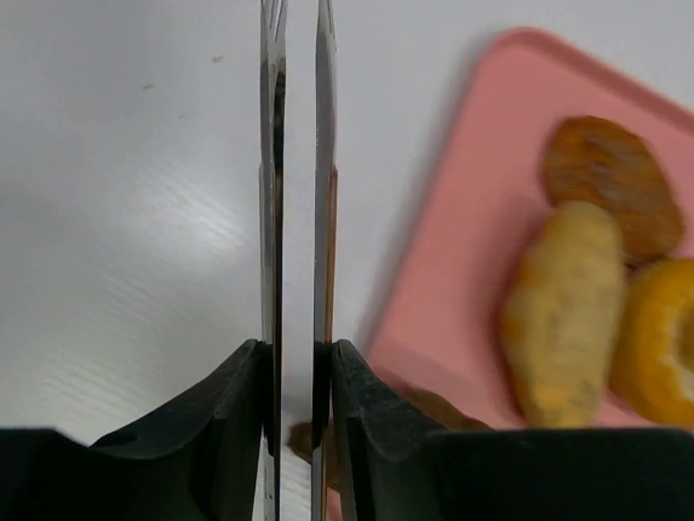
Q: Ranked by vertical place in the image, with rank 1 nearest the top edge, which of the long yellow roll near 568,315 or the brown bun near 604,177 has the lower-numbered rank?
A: The brown bun
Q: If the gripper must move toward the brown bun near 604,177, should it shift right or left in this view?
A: Right
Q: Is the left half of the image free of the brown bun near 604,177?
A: Yes
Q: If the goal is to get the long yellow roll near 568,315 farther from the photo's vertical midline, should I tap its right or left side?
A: Left
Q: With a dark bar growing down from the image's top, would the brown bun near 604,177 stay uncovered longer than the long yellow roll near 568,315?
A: No
